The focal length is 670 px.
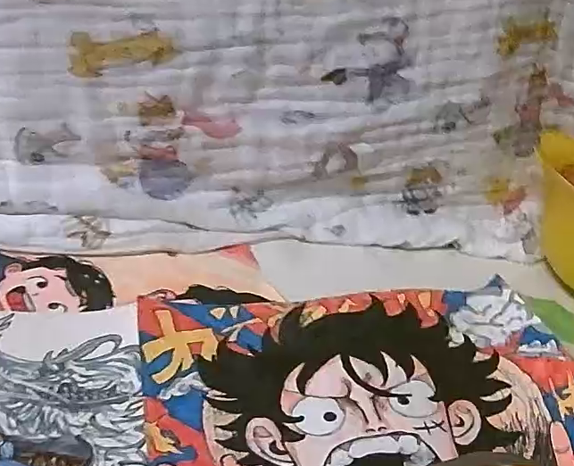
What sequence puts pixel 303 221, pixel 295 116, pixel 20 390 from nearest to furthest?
pixel 20 390
pixel 295 116
pixel 303 221

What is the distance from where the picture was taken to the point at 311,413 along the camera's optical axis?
1.130ft

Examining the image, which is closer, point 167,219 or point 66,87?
point 66,87

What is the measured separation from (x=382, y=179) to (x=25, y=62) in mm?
282

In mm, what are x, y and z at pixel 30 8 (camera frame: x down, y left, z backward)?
(-150, 160, -387)

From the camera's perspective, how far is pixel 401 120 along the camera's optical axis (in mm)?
496

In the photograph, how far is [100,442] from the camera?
0.308 meters

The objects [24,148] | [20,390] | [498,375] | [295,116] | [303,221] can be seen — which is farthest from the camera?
[303,221]

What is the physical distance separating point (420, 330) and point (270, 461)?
14.9cm

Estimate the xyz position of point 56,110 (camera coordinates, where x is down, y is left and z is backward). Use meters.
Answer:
(-0.086, 0.152, -0.422)

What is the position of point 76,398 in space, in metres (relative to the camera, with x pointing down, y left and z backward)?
(0.087, 0.114, -0.336)

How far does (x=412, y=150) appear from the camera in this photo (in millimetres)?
514

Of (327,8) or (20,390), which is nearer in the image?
(20,390)

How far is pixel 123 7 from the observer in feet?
1.331

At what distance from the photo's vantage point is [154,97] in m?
0.438

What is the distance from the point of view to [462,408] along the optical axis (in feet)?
1.187

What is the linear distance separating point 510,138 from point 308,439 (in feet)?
1.090

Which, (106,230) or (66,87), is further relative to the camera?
(106,230)

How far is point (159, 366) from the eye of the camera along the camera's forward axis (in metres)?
0.358

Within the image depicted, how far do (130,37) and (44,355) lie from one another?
0.211 meters

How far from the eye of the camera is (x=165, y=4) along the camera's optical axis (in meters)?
0.413

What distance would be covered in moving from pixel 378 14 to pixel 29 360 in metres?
0.327

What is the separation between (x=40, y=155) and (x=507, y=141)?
36.9cm
